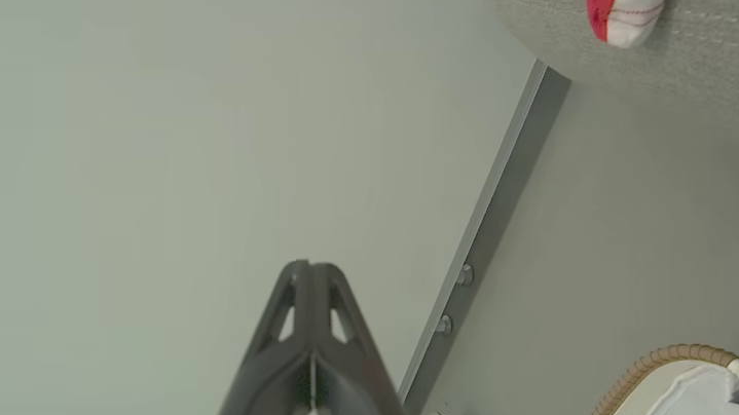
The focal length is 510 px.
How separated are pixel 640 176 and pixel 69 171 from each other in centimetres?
66.6

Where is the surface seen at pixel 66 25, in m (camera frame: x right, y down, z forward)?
(-0.327, -0.199, 0.511)

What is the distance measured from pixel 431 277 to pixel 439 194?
0.467ft

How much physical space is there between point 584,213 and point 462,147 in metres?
0.173

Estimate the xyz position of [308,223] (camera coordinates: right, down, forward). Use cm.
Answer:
(-8.5, 2.3, 70.1)

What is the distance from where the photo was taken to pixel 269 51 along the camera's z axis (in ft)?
1.937

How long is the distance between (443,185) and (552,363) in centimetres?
27.3

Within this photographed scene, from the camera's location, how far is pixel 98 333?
0.676 meters

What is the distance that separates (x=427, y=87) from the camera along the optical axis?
66.3 centimetres

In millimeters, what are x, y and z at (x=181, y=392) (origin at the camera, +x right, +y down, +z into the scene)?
(-302, 301, 766)

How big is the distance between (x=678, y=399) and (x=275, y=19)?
1.722ft

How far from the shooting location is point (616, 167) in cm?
64.2

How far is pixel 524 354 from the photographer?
733 millimetres

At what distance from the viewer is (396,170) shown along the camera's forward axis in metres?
0.703

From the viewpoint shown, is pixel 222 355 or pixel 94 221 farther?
pixel 222 355

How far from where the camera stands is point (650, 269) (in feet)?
1.889

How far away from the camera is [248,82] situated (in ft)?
1.960

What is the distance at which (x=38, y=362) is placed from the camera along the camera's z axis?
2.186 ft

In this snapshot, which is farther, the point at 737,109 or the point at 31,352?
the point at 31,352

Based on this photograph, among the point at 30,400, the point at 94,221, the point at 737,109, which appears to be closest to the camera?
the point at 737,109

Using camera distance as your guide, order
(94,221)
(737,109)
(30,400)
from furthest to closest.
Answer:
(30,400) > (94,221) > (737,109)

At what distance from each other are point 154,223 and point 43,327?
0.231m

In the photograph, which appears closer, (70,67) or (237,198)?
(70,67)
